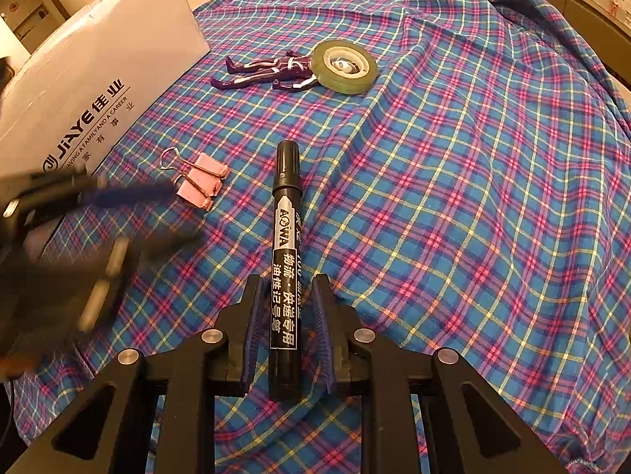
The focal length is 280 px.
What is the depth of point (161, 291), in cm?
14.7
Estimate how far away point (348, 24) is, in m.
0.224
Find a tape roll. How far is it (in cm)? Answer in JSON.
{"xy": [343, 67], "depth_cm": 17.6}
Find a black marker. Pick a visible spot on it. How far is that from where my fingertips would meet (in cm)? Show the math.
Where the fingertips would meet: at (289, 284), depth ≈ 12.9 cm
Black marker: at (286, 261), depth ≈ 12.2 cm
Ahead = object depth − fingertip depth = 12.2 − 12.9 = -0.7 cm
Right of the fingertips ≈ -0.1 cm
Down from the fingertips ≈ -1.3 cm
Distance = √(ahead² + right² + down²) = √((-0.7)² + (-0.1)² + (-1.3)²) = 1.5 cm
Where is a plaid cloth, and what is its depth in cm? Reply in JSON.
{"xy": [444, 185], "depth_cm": 13.1}
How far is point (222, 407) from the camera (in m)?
0.110
